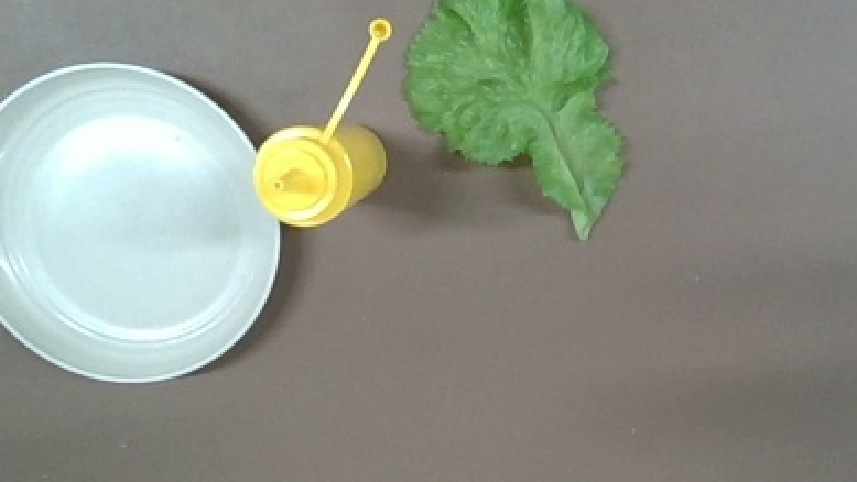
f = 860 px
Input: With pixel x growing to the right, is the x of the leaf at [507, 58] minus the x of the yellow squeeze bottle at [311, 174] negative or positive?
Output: positive
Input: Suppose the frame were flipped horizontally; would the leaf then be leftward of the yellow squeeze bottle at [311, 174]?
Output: yes
